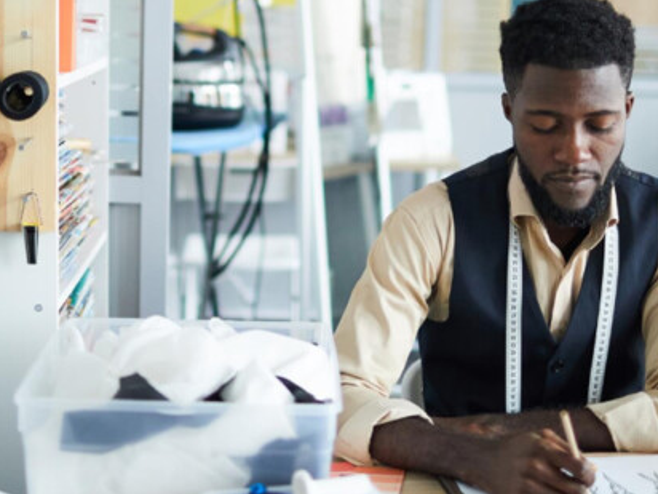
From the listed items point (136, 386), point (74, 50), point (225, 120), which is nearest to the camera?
point (136, 386)

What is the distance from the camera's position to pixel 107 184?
2624 mm

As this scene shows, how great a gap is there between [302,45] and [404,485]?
2278 mm

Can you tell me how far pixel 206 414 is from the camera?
116cm

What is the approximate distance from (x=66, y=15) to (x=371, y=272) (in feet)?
2.57

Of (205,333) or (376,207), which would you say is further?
(376,207)

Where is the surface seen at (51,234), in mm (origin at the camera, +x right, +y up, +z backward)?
(-446, 21, -1888)

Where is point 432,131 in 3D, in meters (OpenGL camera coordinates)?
(0.36, 0.40, -4.15)

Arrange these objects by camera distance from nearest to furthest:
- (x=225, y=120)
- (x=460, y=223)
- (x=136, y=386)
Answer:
(x=136, y=386)
(x=460, y=223)
(x=225, y=120)

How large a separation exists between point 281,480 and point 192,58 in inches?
91.7

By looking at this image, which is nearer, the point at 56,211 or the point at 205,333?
the point at 205,333

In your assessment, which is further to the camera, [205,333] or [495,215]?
[495,215]

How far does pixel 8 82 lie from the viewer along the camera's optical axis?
177cm

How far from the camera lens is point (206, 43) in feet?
11.7

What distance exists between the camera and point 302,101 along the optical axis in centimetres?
363

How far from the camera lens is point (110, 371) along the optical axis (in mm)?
1189

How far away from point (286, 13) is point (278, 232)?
0.85 meters

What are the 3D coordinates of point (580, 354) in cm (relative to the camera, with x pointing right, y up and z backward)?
(38, -16, -180)

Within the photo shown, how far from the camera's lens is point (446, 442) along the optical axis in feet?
4.79

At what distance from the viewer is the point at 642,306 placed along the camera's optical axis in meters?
1.83

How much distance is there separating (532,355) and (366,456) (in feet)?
1.25

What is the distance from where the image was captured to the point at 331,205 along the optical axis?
12.7ft

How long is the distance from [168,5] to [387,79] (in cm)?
152
